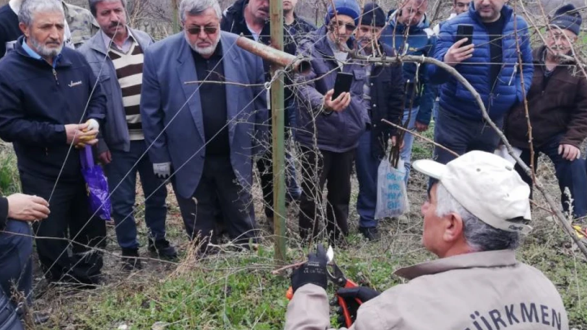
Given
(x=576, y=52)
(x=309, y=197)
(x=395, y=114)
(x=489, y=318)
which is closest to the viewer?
(x=489, y=318)

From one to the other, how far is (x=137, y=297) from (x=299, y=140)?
169 centimetres

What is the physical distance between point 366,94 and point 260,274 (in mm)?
1851

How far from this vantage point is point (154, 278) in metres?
3.35

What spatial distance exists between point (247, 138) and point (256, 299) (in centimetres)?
125

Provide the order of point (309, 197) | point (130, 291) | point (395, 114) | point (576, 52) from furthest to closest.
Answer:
point (395, 114)
point (309, 197)
point (130, 291)
point (576, 52)

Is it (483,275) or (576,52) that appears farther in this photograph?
(576,52)

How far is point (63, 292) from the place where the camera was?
11.3 feet

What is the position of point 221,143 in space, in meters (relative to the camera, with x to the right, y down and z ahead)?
(-0.51, -0.15, 3.70)

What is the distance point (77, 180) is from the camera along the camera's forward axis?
347 centimetres

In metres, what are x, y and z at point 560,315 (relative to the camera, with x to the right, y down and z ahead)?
(0.76, 0.43, 1.52)

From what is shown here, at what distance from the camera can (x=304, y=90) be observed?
3698 millimetres

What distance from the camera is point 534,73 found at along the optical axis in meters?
4.42

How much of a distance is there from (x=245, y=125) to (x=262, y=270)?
1.05 m

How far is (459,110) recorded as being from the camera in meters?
4.36

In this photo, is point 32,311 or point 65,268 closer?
point 32,311

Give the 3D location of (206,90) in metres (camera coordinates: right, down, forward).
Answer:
(-0.60, -0.51, 3.63)

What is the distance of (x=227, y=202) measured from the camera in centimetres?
388

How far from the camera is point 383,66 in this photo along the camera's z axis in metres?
4.17

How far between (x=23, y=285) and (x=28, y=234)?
39 centimetres

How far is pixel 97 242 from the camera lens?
3835 mm

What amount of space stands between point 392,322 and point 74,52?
290 centimetres

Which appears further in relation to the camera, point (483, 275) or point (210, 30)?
point (210, 30)
